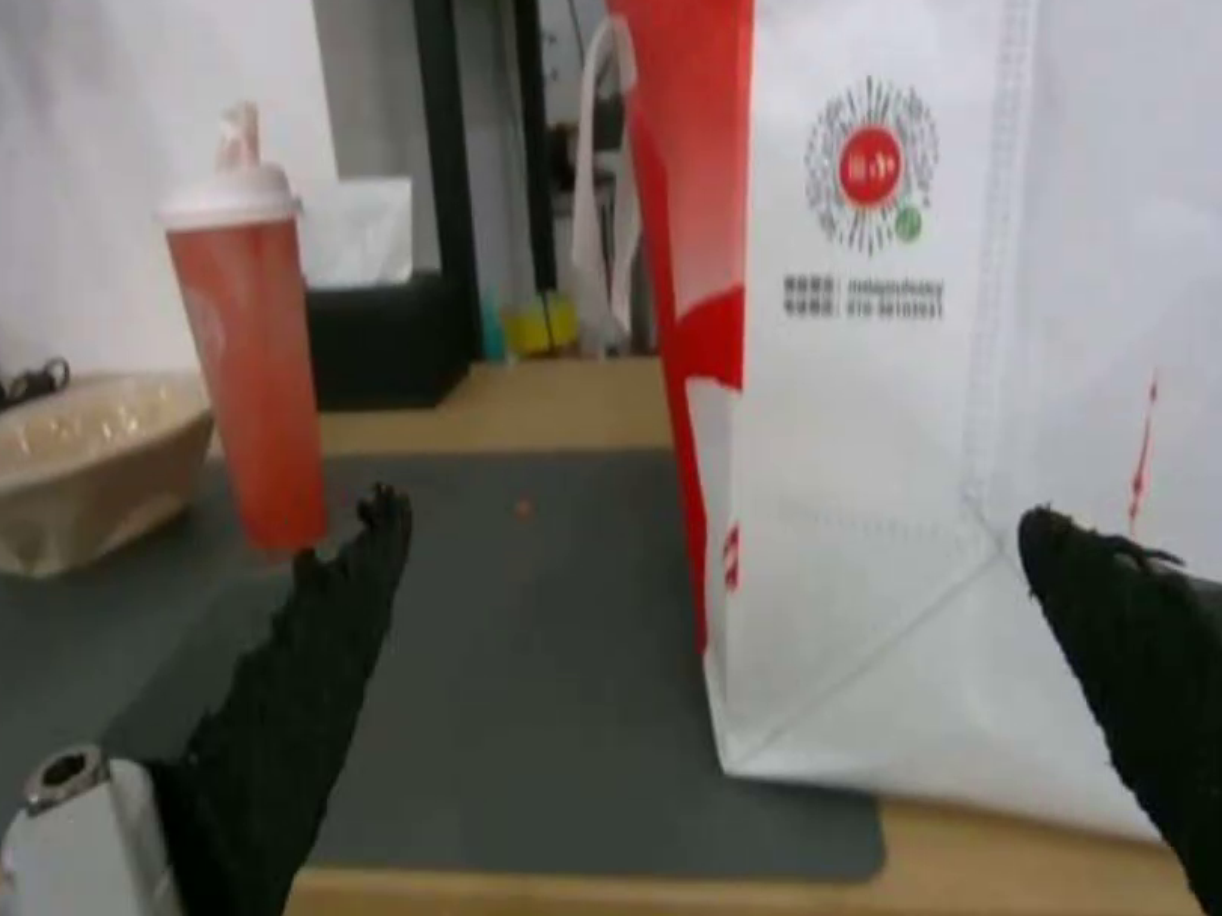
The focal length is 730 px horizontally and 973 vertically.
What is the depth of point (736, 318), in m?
0.286
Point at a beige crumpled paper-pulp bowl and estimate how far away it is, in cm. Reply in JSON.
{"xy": [67, 469], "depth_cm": 46.7}
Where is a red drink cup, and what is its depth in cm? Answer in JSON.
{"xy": [249, 356], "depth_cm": 48.1}
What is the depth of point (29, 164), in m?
0.915
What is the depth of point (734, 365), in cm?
29.0
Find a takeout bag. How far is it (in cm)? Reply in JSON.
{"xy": [1044, 369], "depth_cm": 25.3}
